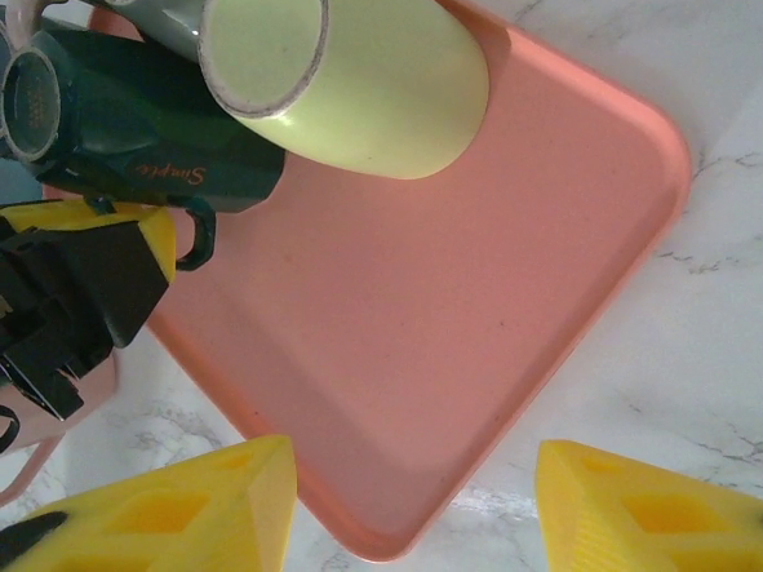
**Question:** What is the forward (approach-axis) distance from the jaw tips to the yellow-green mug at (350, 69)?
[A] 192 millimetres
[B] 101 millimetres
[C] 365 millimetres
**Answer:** [B] 101 millimetres

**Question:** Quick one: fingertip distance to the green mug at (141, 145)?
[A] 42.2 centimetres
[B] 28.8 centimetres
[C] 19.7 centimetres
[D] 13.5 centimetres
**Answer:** [C] 19.7 centimetres

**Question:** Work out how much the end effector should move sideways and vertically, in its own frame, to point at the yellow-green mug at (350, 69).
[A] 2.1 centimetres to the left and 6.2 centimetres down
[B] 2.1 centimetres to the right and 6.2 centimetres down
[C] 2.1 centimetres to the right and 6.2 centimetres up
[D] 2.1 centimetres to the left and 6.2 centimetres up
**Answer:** [D] 2.1 centimetres to the left and 6.2 centimetres up

